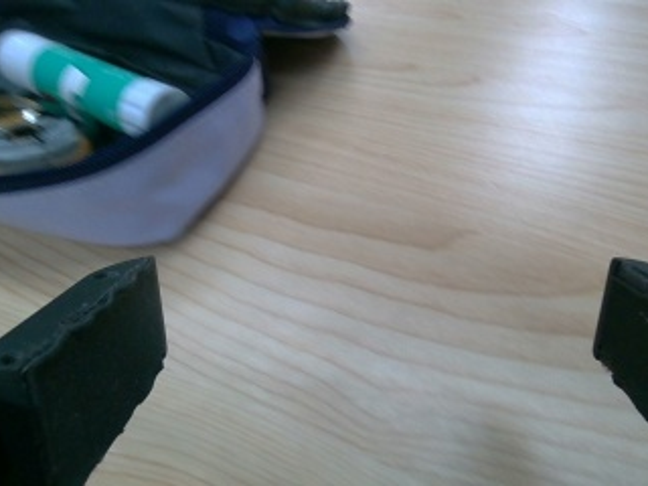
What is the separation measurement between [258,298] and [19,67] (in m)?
0.155

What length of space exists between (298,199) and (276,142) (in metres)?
0.036

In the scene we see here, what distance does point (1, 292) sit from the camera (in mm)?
160

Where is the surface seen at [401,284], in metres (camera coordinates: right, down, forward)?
(0.027, 0.014, 0.150)

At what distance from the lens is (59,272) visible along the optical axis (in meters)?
0.163

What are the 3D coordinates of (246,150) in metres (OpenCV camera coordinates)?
(-0.032, -0.038, 0.181)

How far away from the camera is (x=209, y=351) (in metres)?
0.141

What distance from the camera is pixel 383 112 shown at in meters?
0.204

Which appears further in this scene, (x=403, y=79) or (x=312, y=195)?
(x=403, y=79)

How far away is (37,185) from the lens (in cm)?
14.0

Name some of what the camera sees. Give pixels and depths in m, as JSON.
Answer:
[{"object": "green-and-white glue stick", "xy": [79, 82], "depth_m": 0.183}]

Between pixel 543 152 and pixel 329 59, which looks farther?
pixel 329 59

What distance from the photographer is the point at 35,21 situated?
23.8cm

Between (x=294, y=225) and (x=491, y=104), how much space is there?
0.369 ft

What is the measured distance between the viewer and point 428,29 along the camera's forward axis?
24.6cm

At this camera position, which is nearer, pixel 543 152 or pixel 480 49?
pixel 543 152

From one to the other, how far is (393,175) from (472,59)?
9.5 cm

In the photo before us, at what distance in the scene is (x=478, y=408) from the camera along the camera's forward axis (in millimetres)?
124
